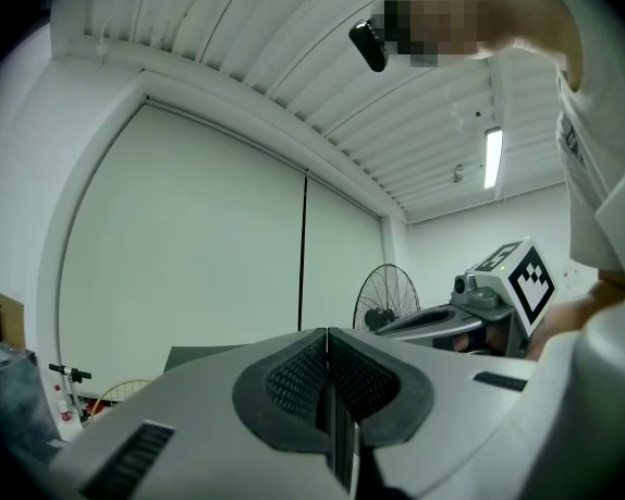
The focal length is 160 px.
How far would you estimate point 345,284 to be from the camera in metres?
1.801

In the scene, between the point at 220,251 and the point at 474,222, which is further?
the point at 474,222

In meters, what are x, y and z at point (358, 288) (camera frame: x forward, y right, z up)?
(1.945, 0.566, -0.473)

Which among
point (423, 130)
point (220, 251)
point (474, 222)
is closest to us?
point (220, 251)

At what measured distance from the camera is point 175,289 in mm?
842

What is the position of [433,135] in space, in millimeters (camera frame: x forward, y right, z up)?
(1327, 1316, 1288)

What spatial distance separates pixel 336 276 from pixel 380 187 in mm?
1588

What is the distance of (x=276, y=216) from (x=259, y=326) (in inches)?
35.07

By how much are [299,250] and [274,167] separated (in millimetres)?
820

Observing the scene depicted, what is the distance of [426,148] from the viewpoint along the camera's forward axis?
151.7 centimetres

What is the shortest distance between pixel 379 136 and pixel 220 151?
5.151 ft

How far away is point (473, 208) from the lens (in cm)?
214.2

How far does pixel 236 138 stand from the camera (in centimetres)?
122.9

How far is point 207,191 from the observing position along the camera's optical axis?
104.9 cm

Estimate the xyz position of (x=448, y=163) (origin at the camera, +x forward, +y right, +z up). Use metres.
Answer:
(1.639, 1.786, 1.172)

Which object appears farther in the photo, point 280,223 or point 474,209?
point 474,209

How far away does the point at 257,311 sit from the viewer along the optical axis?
115.0 centimetres

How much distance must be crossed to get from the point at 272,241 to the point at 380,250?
182.0cm

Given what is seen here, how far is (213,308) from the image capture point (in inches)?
38.04

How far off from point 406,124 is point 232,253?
6.614ft

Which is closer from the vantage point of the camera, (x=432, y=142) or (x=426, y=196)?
(x=432, y=142)

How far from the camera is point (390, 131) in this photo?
4.625 feet

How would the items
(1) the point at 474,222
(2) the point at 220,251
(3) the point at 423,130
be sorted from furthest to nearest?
(1) the point at 474,222 > (3) the point at 423,130 > (2) the point at 220,251
